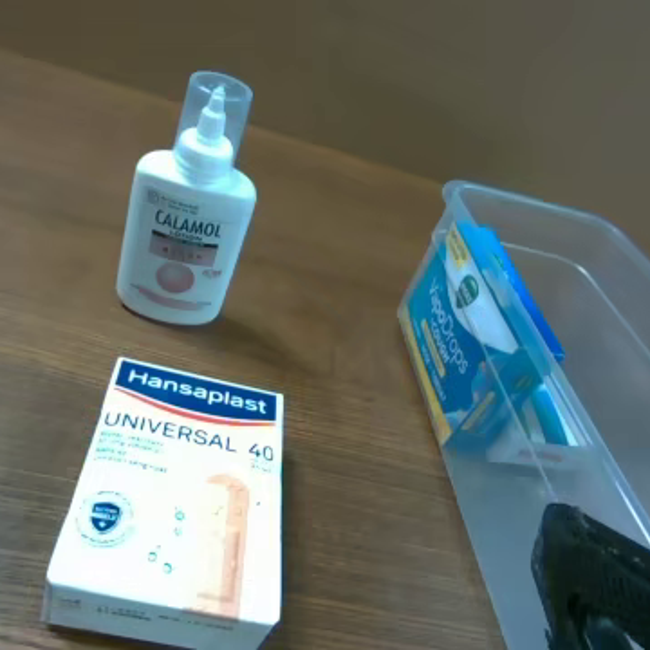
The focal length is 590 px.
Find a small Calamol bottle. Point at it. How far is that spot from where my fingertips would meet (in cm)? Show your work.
Where the fingertips would meet: at (249, 534), depth ≈ 9.5 cm
Small Calamol bottle: at (192, 195), depth ≈ 28.7 cm
Ahead = object depth − fingertip depth = 28.7 − 9.5 = 19.2 cm
Right of the fingertips ≈ -3.0 cm
Down from the fingertips ≈ -9.8 cm
Distance = √(ahead² + right² + down²) = √(19.2² + (-3.0)² + (-9.8)²) = 21.8 cm
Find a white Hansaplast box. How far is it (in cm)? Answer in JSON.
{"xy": [165, 575], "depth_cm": 20.3}
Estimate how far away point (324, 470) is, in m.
0.302
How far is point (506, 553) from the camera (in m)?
0.295
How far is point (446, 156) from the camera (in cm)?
60.1
